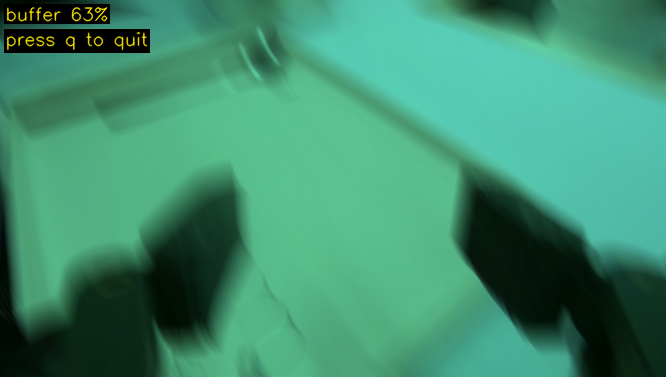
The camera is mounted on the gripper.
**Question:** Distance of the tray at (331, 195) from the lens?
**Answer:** 22.8 cm

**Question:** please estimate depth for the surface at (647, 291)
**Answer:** 5.9 cm

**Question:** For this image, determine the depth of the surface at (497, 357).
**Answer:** 15.8 cm

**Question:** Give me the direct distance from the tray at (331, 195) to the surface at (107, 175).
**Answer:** 16.4 cm

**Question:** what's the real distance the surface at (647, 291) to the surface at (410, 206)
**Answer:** 16.1 cm

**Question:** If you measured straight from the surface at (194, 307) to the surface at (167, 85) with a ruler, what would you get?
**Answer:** 32.2 cm

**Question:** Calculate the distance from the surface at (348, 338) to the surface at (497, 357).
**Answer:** 7.0 cm

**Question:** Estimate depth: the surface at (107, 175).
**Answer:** 24.6 cm

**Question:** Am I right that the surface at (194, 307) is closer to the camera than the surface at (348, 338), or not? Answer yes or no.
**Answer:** yes

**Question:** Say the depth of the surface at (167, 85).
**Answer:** 33.4 cm

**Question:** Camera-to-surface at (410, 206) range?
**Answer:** 22.0 cm

